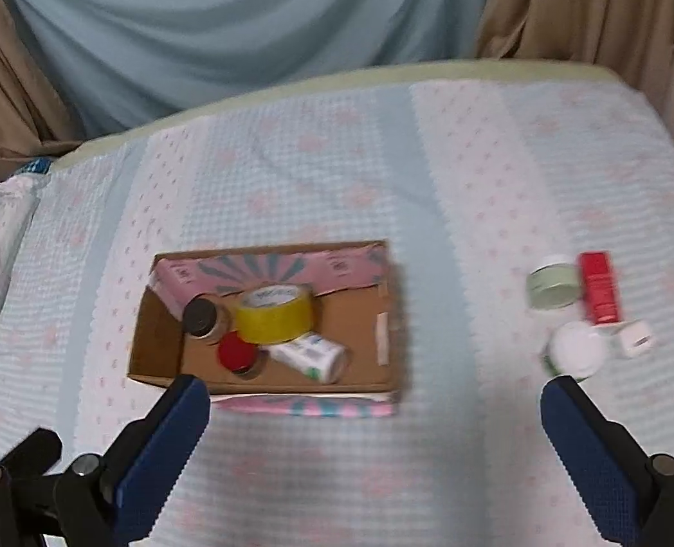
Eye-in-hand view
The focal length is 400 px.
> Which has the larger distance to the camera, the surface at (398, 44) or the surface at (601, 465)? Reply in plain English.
Of the surface at (398, 44) and the surface at (601, 465), the more distant from the viewpoint is the surface at (398, 44).
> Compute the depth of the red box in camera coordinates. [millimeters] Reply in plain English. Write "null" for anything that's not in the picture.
Along the camera's viewing axis, the red box is 411 millimetres out.
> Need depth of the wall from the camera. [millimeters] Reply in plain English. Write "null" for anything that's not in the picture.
null
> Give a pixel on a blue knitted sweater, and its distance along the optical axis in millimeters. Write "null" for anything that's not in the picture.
null
